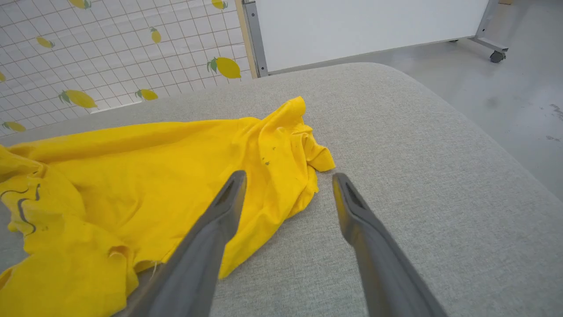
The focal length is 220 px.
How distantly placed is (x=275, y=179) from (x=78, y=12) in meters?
0.90

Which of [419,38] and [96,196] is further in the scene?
[419,38]

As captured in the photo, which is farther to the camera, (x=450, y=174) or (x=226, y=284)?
(x=450, y=174)

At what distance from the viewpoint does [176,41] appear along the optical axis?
736 millimetres

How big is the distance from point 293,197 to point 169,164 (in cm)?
14.6

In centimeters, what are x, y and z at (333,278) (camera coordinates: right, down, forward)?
(3.8, 9.1, 16.4)

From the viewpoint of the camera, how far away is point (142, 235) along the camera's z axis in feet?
0.62

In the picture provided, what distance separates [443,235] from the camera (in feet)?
0.60

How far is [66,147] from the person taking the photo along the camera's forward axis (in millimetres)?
232

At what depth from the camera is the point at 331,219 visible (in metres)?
0.19

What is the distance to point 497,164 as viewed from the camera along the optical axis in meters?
0.23

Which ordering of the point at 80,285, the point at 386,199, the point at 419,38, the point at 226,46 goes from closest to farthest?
1. the point at 80,285
2. the point at 386,199
3. the point at 226,46
4. the point at 419,38

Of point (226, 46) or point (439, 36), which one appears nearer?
point (226, 46)

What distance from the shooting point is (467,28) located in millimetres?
1035

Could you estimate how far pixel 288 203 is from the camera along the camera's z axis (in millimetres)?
174

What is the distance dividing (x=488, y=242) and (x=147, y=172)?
325mm

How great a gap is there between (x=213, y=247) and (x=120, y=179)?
210 mm

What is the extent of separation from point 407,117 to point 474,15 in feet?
3.95

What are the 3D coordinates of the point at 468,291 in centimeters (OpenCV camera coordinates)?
(13.7, 9.9, 15.5)

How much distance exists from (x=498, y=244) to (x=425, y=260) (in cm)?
6.7

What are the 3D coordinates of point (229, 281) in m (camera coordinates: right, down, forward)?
(-0.041, 0.094, 0.164)

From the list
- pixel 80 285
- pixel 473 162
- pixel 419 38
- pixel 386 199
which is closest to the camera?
pixel 80 285

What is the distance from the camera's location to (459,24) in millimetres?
1016
